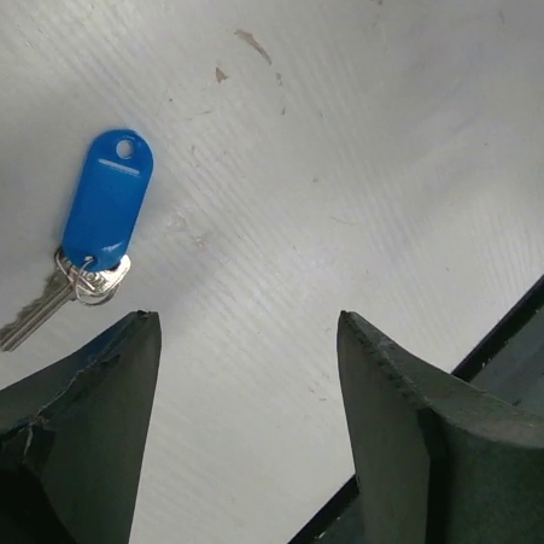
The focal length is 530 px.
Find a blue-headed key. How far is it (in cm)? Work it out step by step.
Pixel: (89, 257)
Opposite edges: (62, 238), (128, 270)
Apparent span = √((128 − 62)² + (270 − 238)²) = 73 px
True span ≈ 2.6 cm
Distance from the camera = focal length × true span / apparent span = 530 × 2.6 / 73 = 18.9 cm
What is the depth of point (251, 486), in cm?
27.0
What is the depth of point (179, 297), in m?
0.206
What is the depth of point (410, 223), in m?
0.253
